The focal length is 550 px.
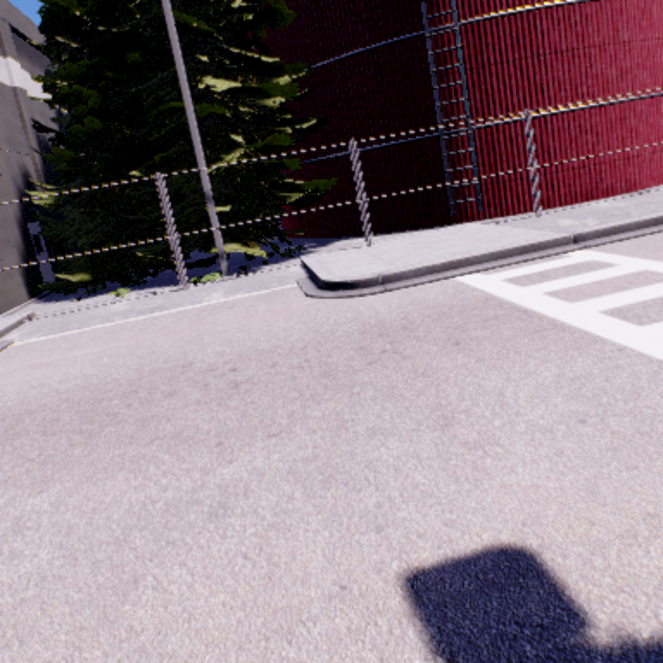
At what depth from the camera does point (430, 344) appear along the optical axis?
23.9 feet

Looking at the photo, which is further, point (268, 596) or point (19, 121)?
point (19, 121)

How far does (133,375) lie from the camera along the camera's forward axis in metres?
8.46

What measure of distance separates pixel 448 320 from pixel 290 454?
3924 millimetres

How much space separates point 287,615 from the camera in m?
3.31

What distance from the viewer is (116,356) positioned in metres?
9.77

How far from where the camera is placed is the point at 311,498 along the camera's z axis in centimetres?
439

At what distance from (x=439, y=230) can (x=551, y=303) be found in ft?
27.5

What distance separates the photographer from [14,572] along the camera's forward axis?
4.22 meters

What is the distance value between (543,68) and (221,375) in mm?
14431

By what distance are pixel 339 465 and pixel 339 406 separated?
120 cm

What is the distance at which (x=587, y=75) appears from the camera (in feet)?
53.4

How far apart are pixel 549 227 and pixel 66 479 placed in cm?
1280

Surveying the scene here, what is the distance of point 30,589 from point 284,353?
15.1 feet

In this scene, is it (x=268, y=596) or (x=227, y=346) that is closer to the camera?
(x=268, y=596)

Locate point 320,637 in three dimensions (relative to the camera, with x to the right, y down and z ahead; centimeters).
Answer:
(-6, 161, 311)

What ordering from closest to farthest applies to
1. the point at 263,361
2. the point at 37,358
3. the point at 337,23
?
1. the point at 263,361
2. the point at 37,358
3. the point at 337,23

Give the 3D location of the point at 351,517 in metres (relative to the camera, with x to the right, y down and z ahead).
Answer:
(0.14, 1.30, 4.07)

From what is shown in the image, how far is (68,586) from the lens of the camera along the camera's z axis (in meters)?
3.95

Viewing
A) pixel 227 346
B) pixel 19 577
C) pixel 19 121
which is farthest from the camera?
pixel 19 121

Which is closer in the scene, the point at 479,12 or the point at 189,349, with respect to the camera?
the point at 189,349

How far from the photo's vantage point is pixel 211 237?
648 inches

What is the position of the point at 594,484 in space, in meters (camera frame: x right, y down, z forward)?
(1.81, 1.03, 3.88)
